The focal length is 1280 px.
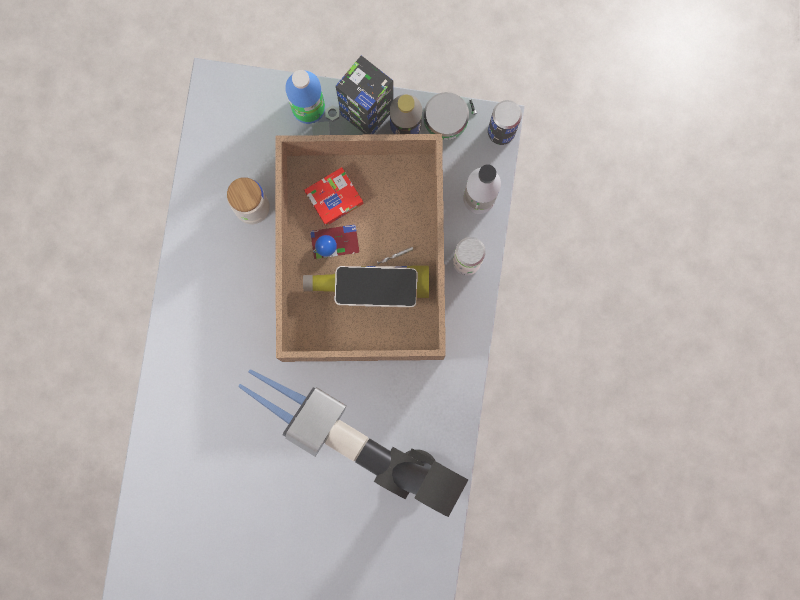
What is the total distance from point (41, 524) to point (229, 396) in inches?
43.76

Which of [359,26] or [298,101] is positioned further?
[359,26]

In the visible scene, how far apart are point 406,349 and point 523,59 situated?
4.135 feet

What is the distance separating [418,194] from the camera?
7.923ft

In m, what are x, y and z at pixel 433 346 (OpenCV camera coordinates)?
(0.062, 0.086, 2.384)

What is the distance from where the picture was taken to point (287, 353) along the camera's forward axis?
2265mm

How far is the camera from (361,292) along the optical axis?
232.4cm

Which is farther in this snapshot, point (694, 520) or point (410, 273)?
point (694, 520)

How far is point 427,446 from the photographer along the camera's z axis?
2.37 meters

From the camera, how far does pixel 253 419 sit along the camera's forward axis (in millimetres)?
2372

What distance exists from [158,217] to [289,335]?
3.485 ft

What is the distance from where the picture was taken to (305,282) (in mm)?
2351

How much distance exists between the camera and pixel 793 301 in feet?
10.82

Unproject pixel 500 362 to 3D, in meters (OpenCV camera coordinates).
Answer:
(0.257, 0.160, 3.281)

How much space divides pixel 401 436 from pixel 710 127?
1450 mm

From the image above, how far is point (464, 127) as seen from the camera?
2.40 meters
